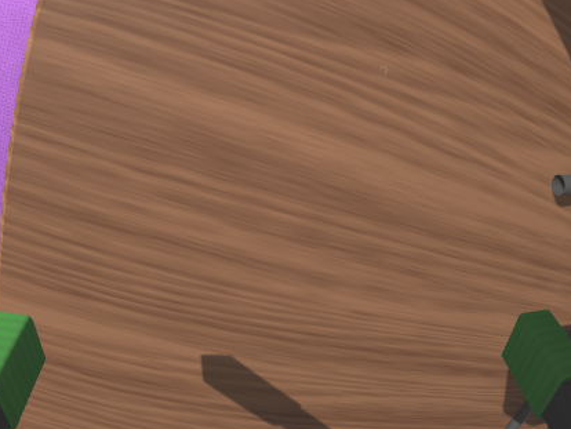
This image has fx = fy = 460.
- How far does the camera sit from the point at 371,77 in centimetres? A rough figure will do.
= 10
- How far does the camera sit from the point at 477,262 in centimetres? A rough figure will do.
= 14
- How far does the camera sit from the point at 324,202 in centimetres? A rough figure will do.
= 12
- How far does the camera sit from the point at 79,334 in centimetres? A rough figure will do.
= 13
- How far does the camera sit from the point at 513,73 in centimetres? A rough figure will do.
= 11
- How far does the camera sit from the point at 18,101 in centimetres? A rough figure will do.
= 9
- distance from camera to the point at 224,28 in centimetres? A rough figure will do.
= 9
